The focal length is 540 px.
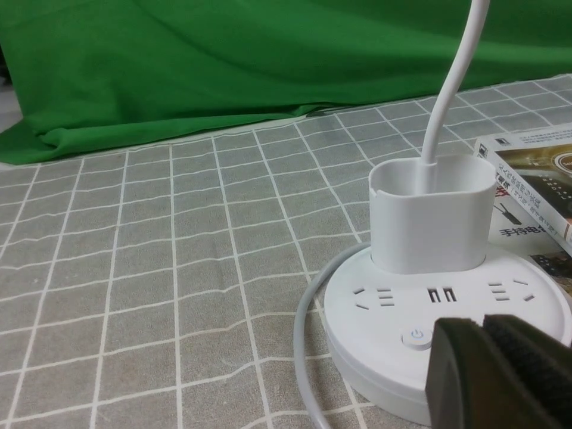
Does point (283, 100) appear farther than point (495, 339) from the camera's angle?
Yes

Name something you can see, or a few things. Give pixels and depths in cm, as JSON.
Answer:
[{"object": "power button", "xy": [416, 338], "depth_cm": 27.9}]

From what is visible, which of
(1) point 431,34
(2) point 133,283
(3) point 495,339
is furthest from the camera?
(1) point 431,34

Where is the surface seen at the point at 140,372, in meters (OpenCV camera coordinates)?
(-0.087, 0.094, 0.318)

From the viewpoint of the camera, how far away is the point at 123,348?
336 millimetres

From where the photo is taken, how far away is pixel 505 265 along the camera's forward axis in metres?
0.326

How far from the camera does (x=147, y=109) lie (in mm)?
632

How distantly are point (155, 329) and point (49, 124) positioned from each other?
14.88 inches

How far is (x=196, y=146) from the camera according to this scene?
59.0 cm

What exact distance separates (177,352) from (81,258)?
0.146m

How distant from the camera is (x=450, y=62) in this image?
0.627 m

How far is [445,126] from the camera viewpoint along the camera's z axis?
56.2cm

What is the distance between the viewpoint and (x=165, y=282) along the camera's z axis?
1.275 feet

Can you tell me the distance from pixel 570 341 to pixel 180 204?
1.071 feet

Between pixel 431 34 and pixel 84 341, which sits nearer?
pixel 84 341

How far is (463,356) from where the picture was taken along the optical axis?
99mm

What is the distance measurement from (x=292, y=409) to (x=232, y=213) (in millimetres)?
214

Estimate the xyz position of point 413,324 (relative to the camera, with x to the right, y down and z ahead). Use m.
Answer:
(0.068, 0.059, 0.291)
